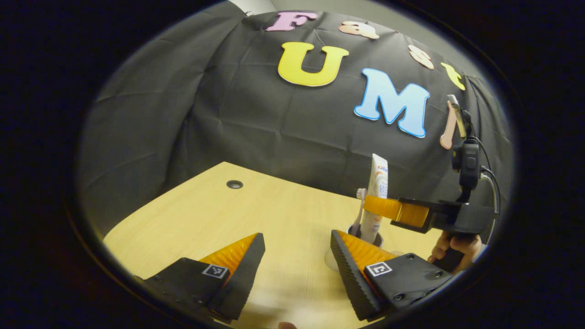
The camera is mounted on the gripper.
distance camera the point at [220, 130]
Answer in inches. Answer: 33
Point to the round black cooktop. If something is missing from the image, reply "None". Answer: None
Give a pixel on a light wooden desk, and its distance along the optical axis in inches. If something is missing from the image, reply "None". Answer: [220, 214], 16in
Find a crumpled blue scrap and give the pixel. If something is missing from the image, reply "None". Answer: None
